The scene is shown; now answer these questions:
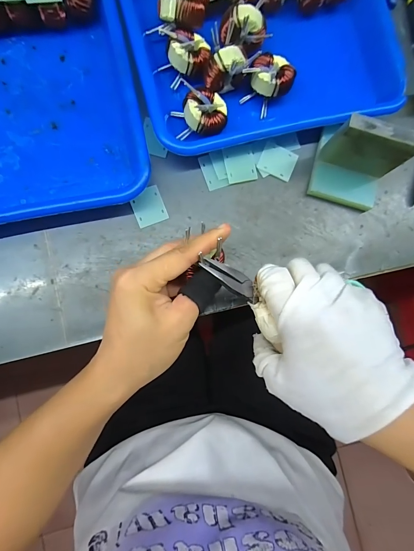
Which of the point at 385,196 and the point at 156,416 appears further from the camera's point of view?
the point at 156,416

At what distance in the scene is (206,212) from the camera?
280mm

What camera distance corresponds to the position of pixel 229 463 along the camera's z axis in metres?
0.306

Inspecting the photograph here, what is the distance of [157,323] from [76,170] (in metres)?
0.173

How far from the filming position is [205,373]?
45.9 centimetres

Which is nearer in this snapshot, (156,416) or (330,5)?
(330,5)

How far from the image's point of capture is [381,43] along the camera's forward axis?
28.9cm

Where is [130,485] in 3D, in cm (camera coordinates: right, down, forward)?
(-7.6, 21.0, 28.8)

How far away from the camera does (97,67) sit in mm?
279

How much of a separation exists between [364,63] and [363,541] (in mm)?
1480

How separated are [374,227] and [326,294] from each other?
14.3cm

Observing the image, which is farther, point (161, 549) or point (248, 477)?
point (248, 477)

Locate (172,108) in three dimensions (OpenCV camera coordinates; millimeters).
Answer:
(-34, -161, 279)

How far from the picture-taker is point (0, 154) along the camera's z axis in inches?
10.47

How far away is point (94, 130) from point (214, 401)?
39.4 centimetres

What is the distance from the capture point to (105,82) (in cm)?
27.9

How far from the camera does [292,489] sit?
302mm

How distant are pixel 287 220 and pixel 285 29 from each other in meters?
0.208

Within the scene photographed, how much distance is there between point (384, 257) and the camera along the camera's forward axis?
0.291m

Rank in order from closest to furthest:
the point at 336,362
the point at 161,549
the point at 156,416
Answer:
the point at 336,362
the point at 161,549
the point at 156,416

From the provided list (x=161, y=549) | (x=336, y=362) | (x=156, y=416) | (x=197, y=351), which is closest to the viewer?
(x=336, y=362)

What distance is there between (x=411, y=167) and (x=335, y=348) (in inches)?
9.56

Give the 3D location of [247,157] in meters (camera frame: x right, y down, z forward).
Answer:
(0.040, -0.116, 0.283)
